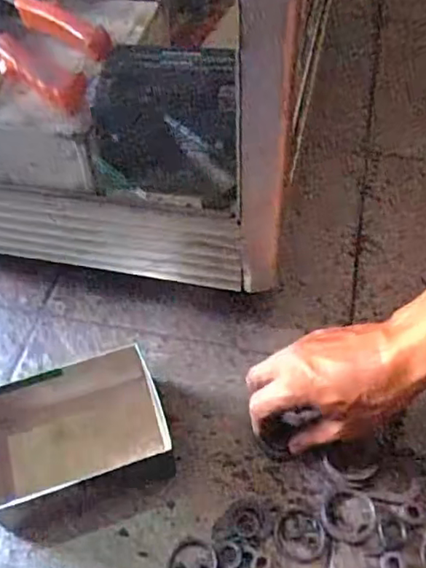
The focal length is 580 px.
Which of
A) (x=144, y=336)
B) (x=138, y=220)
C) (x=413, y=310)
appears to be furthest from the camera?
(x=144, y=336)

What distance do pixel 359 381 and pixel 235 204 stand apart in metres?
0.15

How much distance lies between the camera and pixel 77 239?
0.49 metres

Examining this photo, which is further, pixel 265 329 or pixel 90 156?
pixel 265 329

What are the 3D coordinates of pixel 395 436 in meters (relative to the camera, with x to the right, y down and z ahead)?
(0.151, 0.127, 0.479)

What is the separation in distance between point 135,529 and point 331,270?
310mm

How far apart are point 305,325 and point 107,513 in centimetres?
24.3

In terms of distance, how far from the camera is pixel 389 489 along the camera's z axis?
450mm

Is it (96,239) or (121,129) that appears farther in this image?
(96,239)

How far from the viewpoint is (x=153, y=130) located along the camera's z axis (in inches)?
16.25

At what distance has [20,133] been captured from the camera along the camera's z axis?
1.372 feet

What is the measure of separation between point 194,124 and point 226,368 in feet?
0.73

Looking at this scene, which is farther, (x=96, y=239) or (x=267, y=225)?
(x=96, y=239)

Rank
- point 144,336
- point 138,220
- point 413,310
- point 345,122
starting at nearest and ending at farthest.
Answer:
point 413,310, point 138,220, point 144,336, point 345,122

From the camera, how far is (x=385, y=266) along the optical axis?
0.59 metres

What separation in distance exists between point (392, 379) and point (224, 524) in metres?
0.17

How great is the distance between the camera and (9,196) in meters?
0.47

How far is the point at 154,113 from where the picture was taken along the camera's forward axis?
406 millimetres

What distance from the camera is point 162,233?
464mm

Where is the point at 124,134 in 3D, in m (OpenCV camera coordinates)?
(-0.064, -0.107, 0.416)

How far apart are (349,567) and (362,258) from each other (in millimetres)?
297

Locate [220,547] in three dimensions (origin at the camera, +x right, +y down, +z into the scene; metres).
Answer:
(0.006, 0.197, 0.422)

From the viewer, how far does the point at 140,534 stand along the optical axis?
434mm
